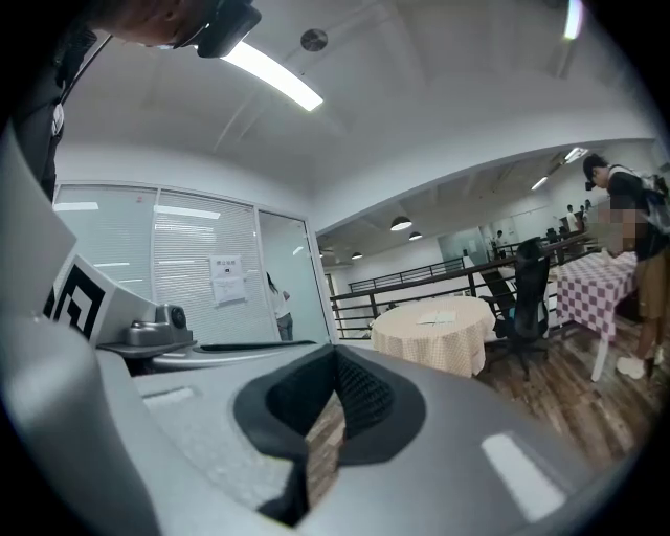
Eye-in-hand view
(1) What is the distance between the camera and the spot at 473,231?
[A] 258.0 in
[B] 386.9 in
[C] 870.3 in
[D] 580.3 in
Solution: A
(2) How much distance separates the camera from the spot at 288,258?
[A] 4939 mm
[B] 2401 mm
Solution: B
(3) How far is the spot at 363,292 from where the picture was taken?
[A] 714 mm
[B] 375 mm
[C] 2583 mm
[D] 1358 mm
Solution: C
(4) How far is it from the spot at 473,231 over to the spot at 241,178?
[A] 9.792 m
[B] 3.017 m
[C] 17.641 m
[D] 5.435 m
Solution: A
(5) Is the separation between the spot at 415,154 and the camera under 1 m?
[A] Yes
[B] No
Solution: B
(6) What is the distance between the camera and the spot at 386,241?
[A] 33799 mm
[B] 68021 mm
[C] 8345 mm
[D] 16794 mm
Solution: C
